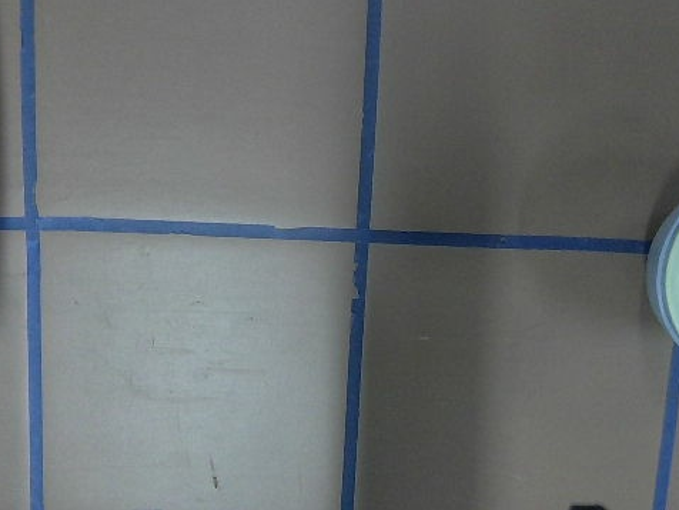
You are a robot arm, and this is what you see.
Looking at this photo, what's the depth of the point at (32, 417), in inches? Around 19.0 in
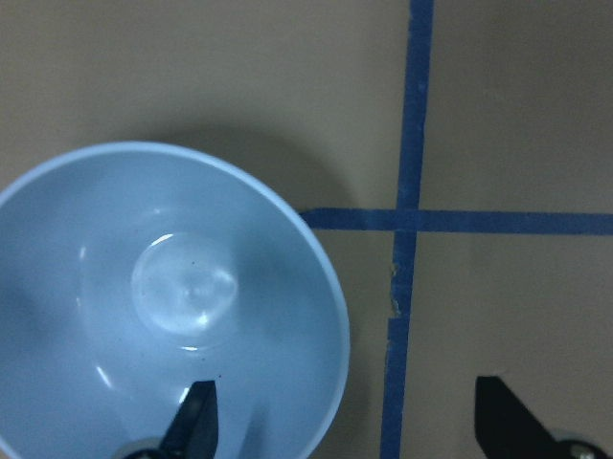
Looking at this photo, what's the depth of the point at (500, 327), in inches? Around 8.1 in
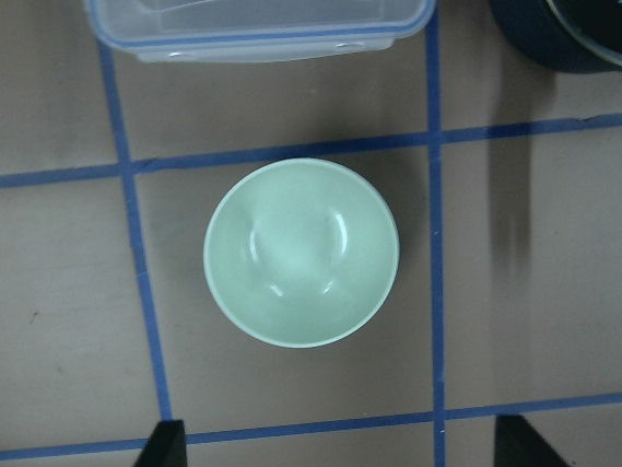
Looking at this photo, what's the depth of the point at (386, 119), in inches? Around 15.3 in
